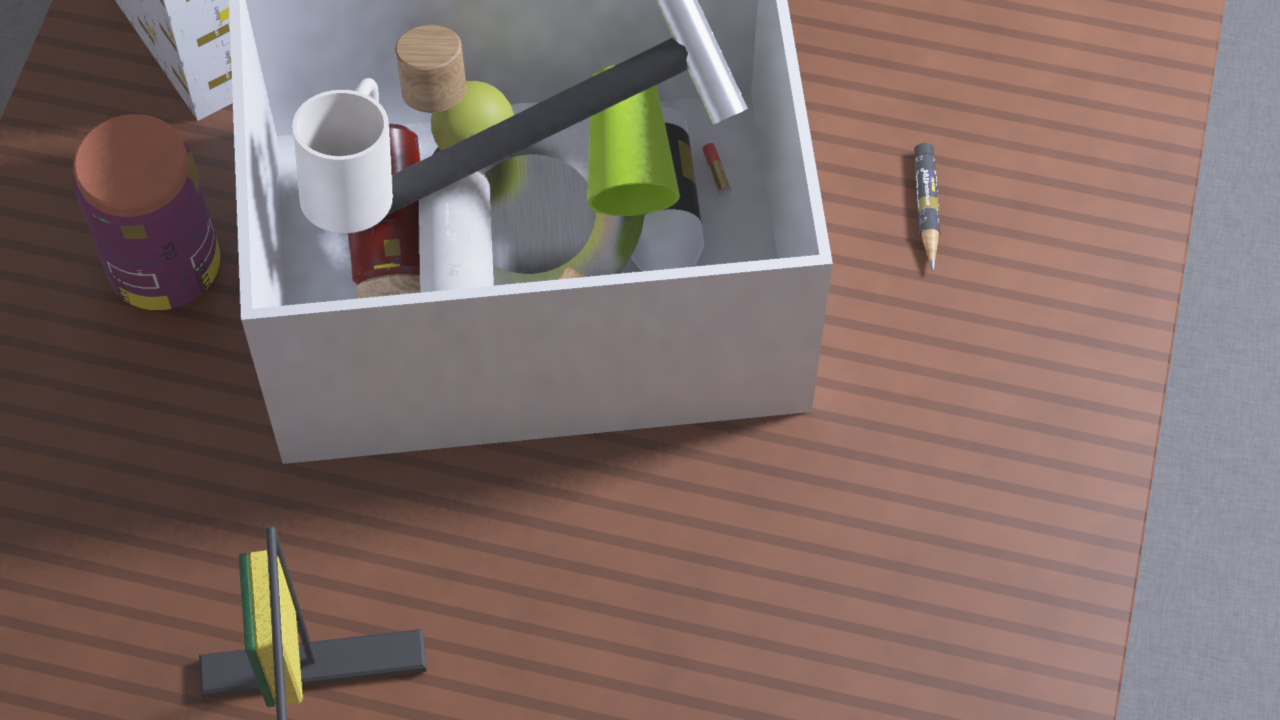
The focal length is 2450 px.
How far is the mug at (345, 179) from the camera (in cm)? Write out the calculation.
Actual size ~ 10.2 cm
Opposite edges: (337, 90), (351, 232)
Size in the image = sqrt((351 - 337)**2 + (232 - 90)**2) = 143 px
Distance = focal length * actual size / size in the image = 2450 * 10.2 / 143 = 174.8 cm
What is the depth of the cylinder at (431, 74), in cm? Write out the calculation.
Actual size ~ 6.4 cm
Opposite edges: (424, 26), (437, 111)
Size in the image = sqrt((437 - 424)**2 + (111 - 26)**2) = 86 px
Distance = focal length * actual size / size in the image = 2450 * 6.4 / 86 = 182.3 cm
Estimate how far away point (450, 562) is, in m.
1.794
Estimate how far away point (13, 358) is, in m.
1.875
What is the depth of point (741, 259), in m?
1.915
